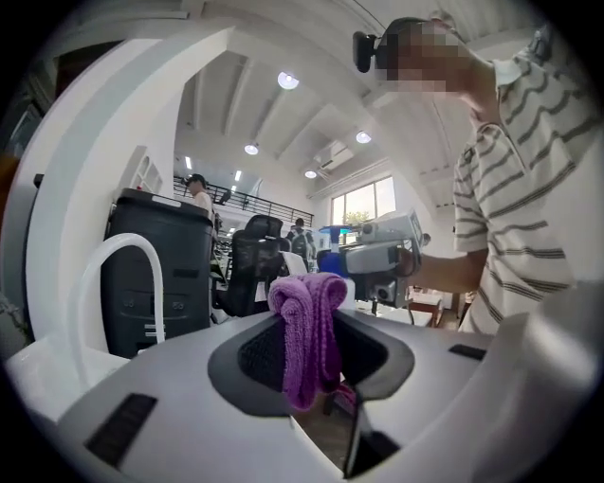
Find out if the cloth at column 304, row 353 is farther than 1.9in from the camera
Yes
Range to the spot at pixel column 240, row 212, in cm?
About 542.3cm
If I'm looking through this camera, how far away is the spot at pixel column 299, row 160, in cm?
About 632.6cm
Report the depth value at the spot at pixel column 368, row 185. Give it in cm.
About 532.7cm
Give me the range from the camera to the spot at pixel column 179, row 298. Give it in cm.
About 53.2cm
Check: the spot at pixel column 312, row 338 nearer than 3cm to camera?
No
